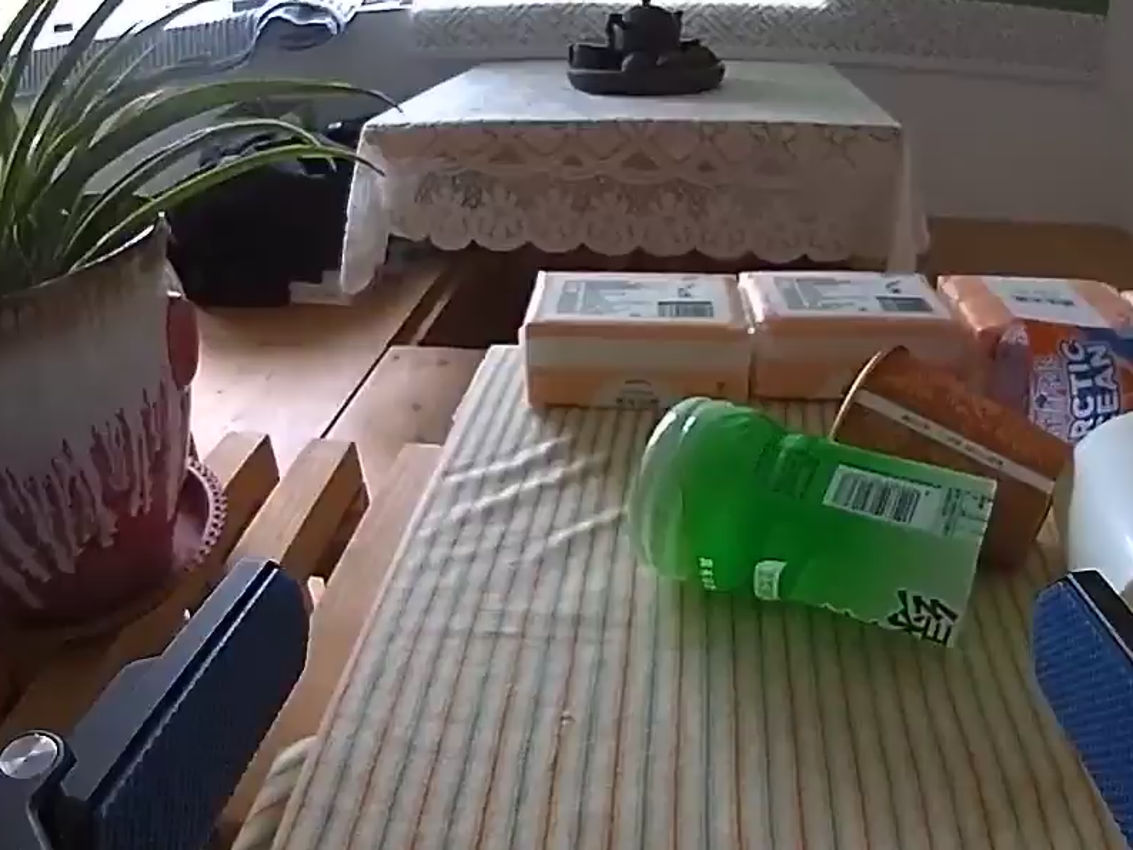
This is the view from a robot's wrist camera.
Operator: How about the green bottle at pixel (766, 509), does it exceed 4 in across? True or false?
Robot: False.
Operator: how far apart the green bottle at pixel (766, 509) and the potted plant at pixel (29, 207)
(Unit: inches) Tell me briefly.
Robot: Somewhere around 11.3 in.
